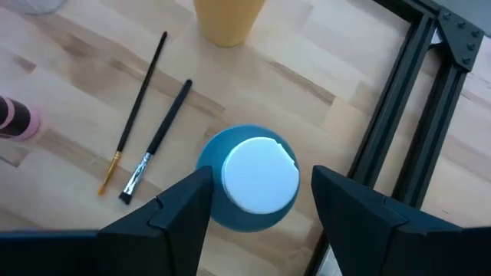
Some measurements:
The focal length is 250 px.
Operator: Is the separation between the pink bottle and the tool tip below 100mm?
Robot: Nope
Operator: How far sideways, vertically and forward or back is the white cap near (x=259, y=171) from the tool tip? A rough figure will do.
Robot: 5mm to the left, then 10mm up, then 11mm back
